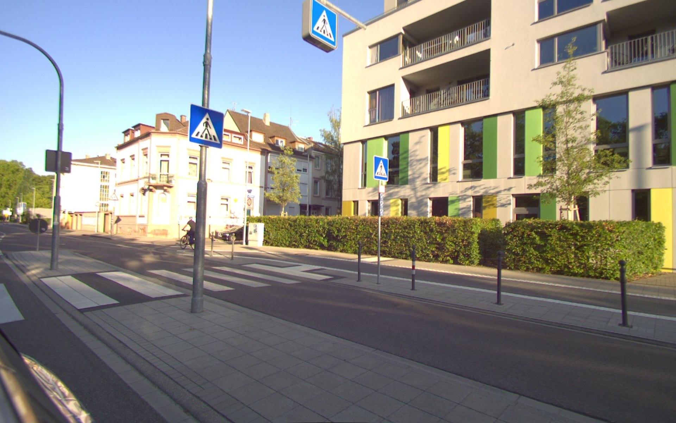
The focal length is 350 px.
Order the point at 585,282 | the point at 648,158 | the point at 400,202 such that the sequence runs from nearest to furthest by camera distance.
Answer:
the point at 585,282 < the point at 648,158 < the point at 400,202

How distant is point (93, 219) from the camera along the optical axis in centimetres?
4604

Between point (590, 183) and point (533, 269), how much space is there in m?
3.24

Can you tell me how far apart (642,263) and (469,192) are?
758cm

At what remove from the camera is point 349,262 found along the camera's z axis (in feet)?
45.0

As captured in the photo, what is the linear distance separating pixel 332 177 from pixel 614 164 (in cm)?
4046

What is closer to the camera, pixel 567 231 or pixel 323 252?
pixel 567 231

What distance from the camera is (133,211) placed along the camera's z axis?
35.1 m

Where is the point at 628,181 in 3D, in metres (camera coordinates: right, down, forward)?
(11.15, -1.07, 13.24)

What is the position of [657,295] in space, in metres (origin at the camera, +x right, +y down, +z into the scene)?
(7.41, 1.88, 8.00)

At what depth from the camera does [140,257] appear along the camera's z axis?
14218mm

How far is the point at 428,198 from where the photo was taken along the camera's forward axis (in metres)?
18.9

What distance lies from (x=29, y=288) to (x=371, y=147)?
1760 cm

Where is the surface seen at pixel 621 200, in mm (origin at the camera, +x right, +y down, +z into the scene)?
(10984, -378, 13361)

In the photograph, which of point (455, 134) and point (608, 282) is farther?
point (455, 134)

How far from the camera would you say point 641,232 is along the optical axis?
1055 cm

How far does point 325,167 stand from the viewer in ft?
170

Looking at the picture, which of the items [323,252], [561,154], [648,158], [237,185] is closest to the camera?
[648,158]

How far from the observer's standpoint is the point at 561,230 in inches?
436

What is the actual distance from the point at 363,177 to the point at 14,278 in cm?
1746

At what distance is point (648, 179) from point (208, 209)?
3230cm

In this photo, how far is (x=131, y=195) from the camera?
35.9 meters

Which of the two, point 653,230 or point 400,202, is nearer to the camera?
point 653,230
